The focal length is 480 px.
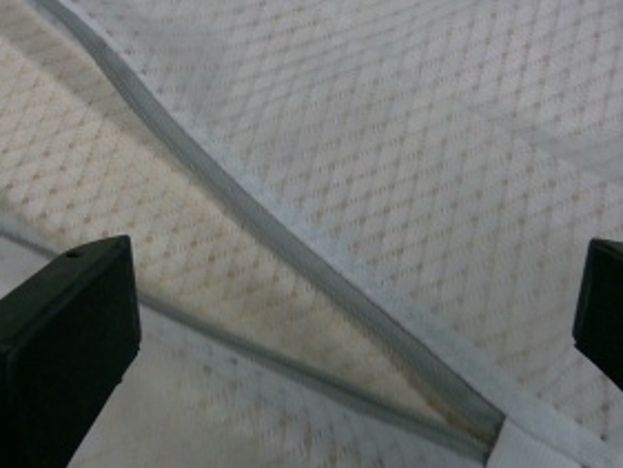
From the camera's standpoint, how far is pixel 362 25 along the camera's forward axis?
0.567 feet

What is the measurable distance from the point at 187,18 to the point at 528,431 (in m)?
0.17

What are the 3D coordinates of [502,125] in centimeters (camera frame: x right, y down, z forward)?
(6.6, -3.7, 16.5)

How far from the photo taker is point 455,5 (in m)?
0.17

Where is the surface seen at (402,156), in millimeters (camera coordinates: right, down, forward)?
(30, -26, 161)

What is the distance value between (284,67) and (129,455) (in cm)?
13.2

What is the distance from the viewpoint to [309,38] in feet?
0.56

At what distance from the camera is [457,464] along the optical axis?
13.6 cm

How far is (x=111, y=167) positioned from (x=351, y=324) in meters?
0.09

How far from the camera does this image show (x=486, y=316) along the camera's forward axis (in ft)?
0.49

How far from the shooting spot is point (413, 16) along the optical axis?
17.4cm

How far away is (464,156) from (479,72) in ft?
0.11

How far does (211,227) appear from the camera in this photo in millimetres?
154

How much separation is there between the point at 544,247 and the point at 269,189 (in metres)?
0.09

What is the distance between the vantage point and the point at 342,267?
15.0 centimetres

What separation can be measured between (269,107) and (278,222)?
0.136 feet

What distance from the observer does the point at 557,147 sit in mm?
164

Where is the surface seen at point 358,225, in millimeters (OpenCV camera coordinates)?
(15, -3, 154)
